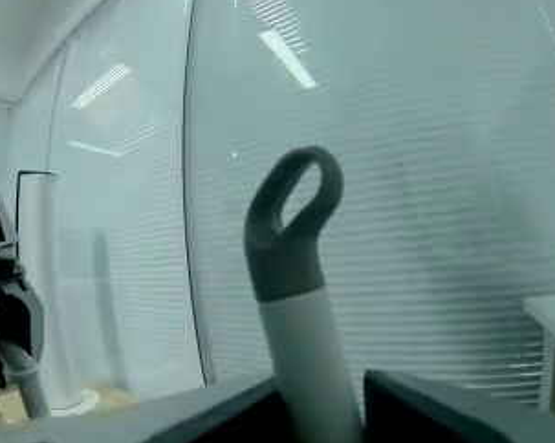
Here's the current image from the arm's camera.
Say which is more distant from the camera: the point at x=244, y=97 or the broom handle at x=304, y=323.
The point at x=244, y=97 is farther.

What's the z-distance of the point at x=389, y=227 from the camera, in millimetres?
The depth is 530 mm.

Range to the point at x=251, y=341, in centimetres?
I'd say 68.6 cm.

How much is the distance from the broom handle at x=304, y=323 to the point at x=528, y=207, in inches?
Straight line: 22.2 in.

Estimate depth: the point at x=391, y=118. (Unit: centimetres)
That's 53.6 cm.

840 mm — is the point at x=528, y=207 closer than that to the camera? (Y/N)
Y

